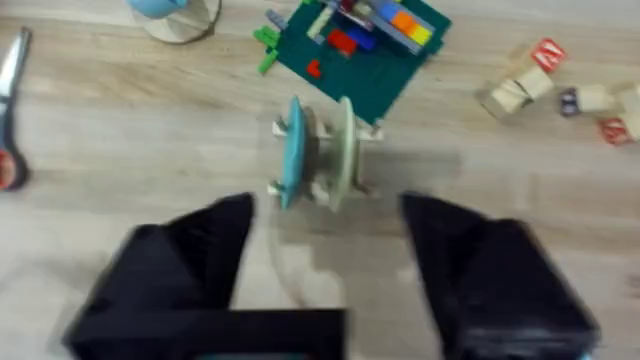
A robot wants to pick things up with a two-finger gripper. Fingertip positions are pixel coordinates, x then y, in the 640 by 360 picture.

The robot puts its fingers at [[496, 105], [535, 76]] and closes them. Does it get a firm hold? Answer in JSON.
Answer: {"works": false, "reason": "too_narrow"}

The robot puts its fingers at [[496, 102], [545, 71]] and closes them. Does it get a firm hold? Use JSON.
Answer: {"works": false, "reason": "too_narrow"}

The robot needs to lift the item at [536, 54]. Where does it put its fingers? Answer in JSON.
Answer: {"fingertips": [[503, 67], [540, 104]]}

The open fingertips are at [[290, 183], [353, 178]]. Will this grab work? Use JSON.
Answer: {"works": false, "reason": "blocked"}

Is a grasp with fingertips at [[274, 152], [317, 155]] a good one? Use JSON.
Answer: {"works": true}

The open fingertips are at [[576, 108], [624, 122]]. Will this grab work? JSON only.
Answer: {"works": false, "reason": "finger_hits_object"}

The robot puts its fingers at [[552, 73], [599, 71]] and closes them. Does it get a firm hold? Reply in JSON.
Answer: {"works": false, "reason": "misses"}

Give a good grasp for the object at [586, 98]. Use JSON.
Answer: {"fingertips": [[570, 82], [574, 125]]}

